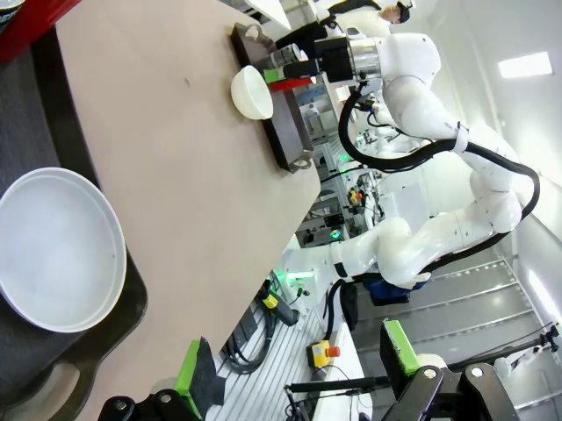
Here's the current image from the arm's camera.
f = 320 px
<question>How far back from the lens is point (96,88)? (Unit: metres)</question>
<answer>0.309 metres</answer>
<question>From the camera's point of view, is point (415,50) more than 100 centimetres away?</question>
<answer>No</answer>
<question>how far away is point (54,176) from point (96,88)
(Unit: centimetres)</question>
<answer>17.3 centimetres</answer>
